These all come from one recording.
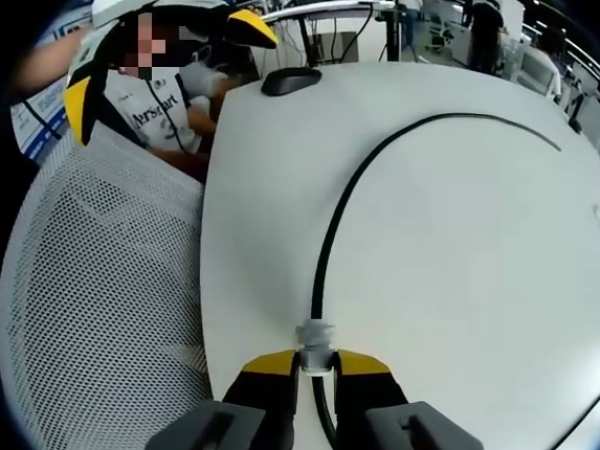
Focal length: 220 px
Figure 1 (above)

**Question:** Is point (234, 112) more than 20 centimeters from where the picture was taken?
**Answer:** yes

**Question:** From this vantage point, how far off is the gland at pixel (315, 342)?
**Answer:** about 9.9 centimeters

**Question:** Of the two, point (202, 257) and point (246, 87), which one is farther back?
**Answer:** point (246, 87)

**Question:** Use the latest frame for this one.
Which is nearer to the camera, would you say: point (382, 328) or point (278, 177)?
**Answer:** point (382, 328)

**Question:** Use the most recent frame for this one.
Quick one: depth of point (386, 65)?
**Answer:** about 34.0 centimeters

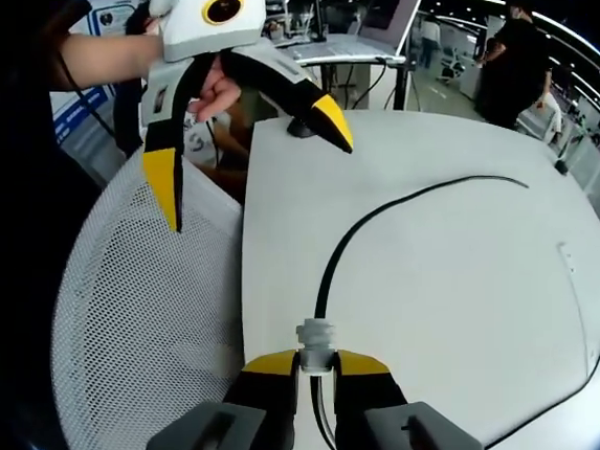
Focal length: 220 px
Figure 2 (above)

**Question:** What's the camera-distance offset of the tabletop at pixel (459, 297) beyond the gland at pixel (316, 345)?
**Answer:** about 10.2 centimeters

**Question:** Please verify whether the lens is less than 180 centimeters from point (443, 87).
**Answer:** no

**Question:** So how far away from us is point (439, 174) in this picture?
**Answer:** about 32.6 centimeters

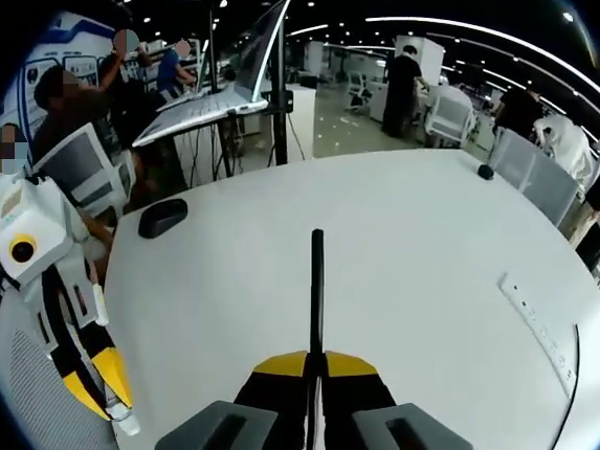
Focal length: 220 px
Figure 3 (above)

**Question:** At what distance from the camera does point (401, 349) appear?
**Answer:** about 19.1 centimeters

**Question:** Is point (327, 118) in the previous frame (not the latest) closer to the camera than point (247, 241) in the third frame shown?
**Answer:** yes

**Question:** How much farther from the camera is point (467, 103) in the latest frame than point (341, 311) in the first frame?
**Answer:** 152.8 centimeters

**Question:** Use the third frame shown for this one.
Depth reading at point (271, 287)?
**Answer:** about 25.4 centimeters

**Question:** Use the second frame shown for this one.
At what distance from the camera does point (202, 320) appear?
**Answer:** about 21.3 centimeters

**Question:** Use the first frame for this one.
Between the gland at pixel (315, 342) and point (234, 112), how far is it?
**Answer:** about 33.6 centimeters

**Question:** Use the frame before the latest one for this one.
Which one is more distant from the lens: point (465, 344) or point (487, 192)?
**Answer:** point (487, 192)

